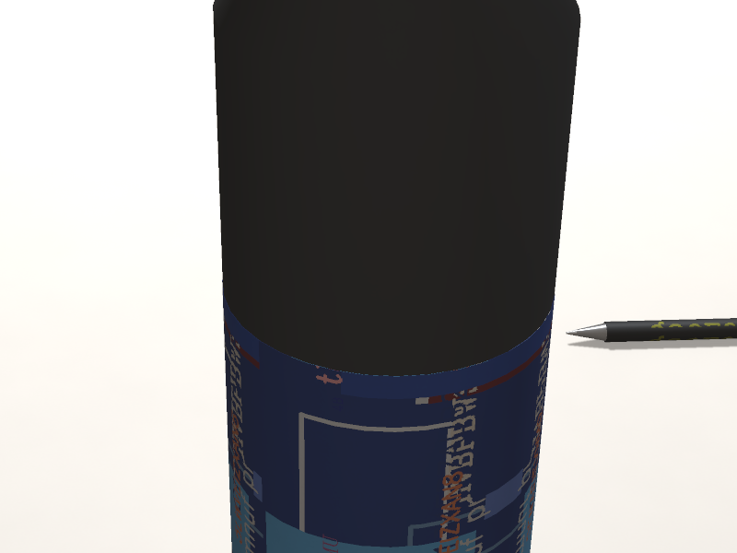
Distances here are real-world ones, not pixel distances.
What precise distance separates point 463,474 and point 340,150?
9.9 centimetres

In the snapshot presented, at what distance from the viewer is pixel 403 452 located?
397mm

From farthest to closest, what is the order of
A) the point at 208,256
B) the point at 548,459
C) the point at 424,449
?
the point at 208,256, the point at 548,459, the point at 424,449

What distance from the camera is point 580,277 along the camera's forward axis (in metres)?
0.718

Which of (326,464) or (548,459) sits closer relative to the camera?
(326,464)

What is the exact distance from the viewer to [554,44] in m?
0.359

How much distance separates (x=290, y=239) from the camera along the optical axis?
37.3 centimetres

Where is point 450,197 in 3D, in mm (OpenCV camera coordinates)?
(19, -18, 361)

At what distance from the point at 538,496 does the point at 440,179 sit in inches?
10.11

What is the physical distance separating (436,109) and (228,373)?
0.112 meters

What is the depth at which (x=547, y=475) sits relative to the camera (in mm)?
598

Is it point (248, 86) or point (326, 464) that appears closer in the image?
point (248, 86)

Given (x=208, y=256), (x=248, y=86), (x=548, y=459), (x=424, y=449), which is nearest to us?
(x=248, y=86)

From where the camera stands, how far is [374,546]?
414 mm

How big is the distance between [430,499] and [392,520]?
0.011m

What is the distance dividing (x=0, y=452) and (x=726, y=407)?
0.937ft

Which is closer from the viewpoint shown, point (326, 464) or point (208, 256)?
point (326, 464)

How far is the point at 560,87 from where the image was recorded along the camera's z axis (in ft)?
1.207

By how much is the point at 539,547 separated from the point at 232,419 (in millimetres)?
177

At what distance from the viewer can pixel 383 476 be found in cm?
40.1

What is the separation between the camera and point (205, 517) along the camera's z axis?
57.4cm

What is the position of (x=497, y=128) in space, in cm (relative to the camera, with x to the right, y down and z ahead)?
(2.9, -3.3, 35.6)

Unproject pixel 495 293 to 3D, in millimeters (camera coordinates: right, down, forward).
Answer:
(30, 4, 381)
